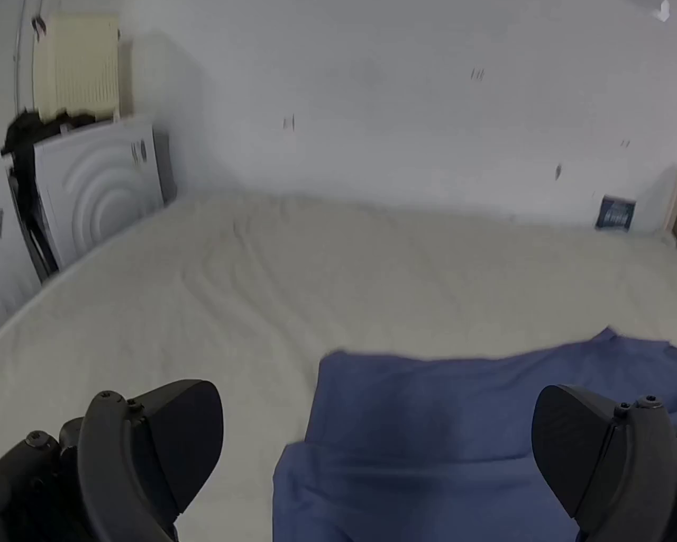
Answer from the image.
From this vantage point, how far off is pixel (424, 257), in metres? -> 0.674 m
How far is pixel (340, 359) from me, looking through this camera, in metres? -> 0.422 m
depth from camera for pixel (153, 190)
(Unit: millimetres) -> 1116 mm
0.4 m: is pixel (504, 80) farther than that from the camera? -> Yes
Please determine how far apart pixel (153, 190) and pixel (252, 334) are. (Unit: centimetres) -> 101.8 cm
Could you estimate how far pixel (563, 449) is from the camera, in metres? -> 0.061 m
